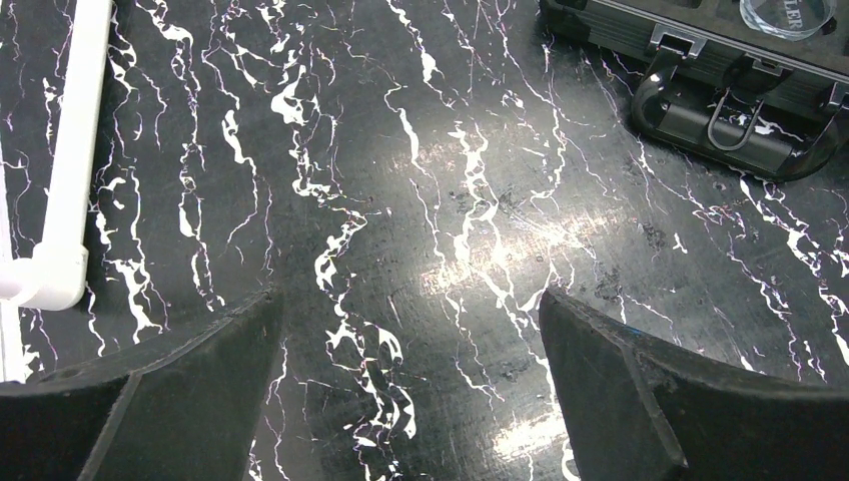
The lateral offset of the case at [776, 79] from the gripper fingertips is 247 mm to the right.
Aligning the TCP with the white pipe at [42, 281] requires a shift to the left.
Measured along the approach axis, the fingertips are short of the white pipe at [42, 281] by 92 mm.
Along where the gripper points, the separation between its tips and the case is 190 mm.
